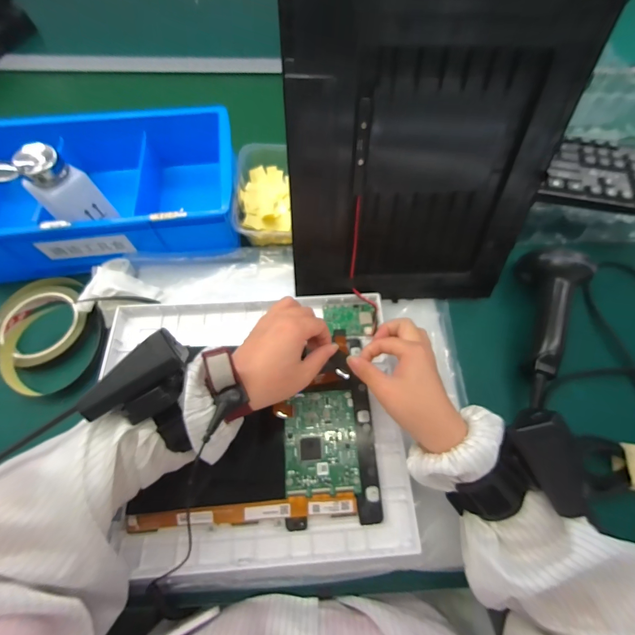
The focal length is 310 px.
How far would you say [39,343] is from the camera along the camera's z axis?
0.374 metres

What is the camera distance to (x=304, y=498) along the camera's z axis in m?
0.287

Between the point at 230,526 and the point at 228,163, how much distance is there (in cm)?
38.7

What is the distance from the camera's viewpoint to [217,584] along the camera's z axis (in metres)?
0.269

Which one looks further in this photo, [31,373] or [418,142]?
[31,373]

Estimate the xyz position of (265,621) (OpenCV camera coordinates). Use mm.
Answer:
(-39, 229, 237)

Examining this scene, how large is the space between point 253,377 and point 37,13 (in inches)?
38.91

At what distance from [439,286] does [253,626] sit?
35.6 centimetres

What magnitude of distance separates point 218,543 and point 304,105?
0.377m

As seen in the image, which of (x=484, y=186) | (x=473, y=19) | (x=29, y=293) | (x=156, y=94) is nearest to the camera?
(x=473, y=19)

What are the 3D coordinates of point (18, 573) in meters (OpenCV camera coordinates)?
(-0.181, 0.155, 0.194)

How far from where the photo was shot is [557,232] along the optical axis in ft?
1.397

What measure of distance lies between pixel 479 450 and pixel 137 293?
0.383 metres

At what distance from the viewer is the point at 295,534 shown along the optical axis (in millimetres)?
282

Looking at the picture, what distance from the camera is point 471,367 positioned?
1.247ft

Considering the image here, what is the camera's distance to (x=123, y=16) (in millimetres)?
831

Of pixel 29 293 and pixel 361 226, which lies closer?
pixel 361 226

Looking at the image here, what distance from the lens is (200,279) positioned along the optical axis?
392 millimetres

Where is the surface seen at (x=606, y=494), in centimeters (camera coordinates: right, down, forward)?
(28.0, 17.2, 29.6)

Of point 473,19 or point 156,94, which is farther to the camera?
point 156,94

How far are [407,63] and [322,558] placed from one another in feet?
1.313

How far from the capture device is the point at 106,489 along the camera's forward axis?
204 millimetres

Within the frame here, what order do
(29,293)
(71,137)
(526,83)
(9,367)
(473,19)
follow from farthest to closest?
1. (71,137)
2. (29,293)
3. (9,367)
4. (526,83)
5. (473,19)
